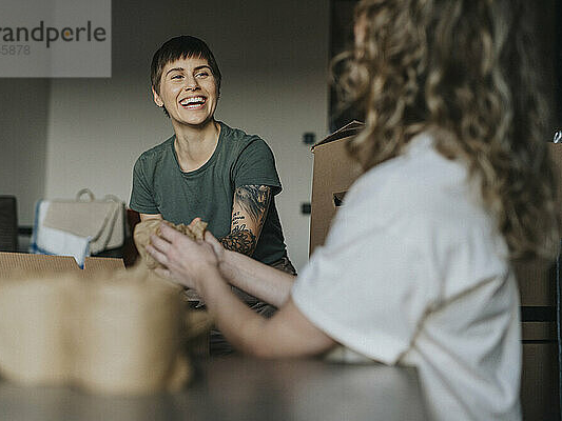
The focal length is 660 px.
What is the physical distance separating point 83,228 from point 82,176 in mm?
1344

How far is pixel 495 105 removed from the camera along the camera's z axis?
677 mm

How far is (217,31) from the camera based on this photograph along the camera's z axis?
490 centimetres

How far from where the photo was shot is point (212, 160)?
1.81m

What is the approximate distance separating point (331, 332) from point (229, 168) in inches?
46.9

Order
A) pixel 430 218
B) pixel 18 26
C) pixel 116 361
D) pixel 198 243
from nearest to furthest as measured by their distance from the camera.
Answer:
pixel 116 361 < pixel 430 218 < pixel 198 243 < pixel 18 26

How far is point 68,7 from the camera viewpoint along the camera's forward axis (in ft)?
15.3

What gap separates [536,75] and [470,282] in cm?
25

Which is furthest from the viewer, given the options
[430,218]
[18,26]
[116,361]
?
[18,26]

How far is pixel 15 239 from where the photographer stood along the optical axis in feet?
11.1

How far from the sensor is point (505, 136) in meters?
0.68

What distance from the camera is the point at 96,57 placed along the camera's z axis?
496 cm

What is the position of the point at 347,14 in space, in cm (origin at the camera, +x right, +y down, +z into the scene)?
(48, -142, 477)

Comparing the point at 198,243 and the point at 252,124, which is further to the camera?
the point at 252,124

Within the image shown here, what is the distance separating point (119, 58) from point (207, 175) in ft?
11.5

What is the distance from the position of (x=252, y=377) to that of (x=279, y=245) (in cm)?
121

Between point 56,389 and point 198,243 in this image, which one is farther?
point 198,243

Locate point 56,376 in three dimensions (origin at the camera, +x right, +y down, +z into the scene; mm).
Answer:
(-178, 132, 518)

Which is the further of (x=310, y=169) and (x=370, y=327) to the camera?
(x=310, y=169)

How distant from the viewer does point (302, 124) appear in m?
4.84

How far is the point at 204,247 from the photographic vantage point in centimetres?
84

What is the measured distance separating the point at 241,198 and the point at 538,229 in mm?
1018

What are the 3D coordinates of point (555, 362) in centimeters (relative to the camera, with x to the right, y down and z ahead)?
(56, 31, 136)
